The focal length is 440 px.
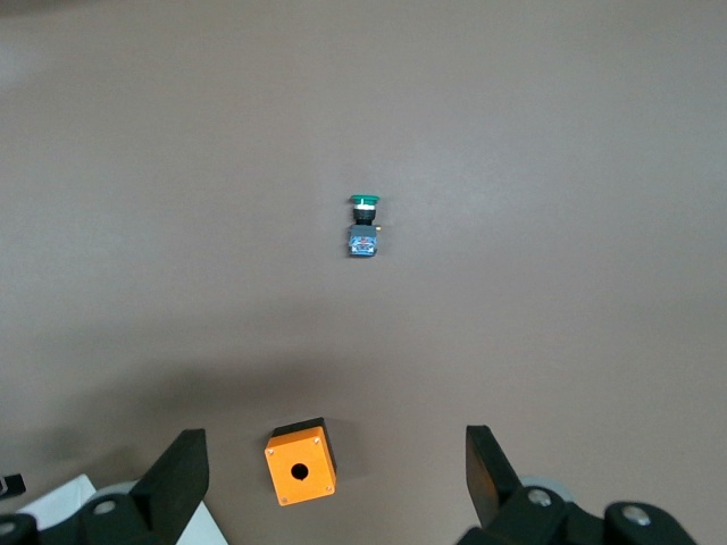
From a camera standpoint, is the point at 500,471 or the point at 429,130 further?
the point at 429,130

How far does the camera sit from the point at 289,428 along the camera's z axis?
0.602 m

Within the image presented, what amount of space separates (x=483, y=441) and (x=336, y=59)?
0.548m

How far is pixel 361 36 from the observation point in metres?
0.564

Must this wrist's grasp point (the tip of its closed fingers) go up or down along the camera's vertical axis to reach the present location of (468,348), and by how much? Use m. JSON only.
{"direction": "down", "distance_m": 0.042}

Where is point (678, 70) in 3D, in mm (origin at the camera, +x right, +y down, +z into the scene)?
(410, -267, 571)

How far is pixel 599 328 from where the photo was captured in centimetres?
60.3

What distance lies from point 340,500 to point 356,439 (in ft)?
0.305

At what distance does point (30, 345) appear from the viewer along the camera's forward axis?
59.5 cm

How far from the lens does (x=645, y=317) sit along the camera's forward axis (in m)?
0.602

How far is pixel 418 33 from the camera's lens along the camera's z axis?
56.4 centimetres

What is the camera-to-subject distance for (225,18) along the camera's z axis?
0.559 meters

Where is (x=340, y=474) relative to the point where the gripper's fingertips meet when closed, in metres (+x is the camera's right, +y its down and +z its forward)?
(-0.026, 0.223, 0.455)

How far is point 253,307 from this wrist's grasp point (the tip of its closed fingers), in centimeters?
45.4

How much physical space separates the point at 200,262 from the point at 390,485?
40.7 cm

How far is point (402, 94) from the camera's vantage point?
0.571 meters

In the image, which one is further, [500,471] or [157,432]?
[157,432]

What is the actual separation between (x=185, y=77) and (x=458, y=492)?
0.676 metres

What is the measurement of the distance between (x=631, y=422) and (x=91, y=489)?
75.3cm

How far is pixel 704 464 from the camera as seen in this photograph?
24.46 inches

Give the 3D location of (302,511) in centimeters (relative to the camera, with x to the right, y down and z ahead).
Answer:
(-9.0, 33.8, 62.3)

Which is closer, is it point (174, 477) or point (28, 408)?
point (174, 477)

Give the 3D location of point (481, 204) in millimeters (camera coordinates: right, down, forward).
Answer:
(153, -93, 587)

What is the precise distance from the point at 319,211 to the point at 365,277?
0.350ft

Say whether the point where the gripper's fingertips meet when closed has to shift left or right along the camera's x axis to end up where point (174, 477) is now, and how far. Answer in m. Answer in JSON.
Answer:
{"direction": "left", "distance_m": 0.044}
